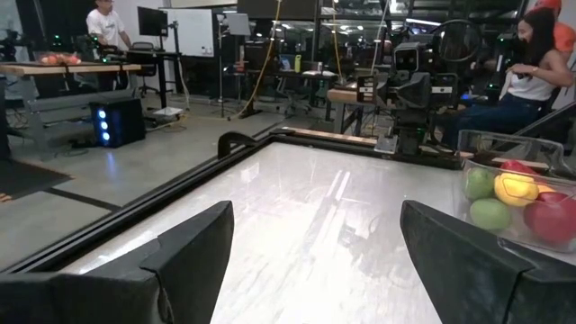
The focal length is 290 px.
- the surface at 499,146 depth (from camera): 0.64 m.
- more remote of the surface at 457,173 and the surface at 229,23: The surface at 229,23.
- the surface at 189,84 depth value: 5.43 m.
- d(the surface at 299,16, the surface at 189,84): 2.38 m.
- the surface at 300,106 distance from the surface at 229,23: 1.76 m.
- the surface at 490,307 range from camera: 0.07 m.
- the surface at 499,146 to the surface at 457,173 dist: 0.10 m.
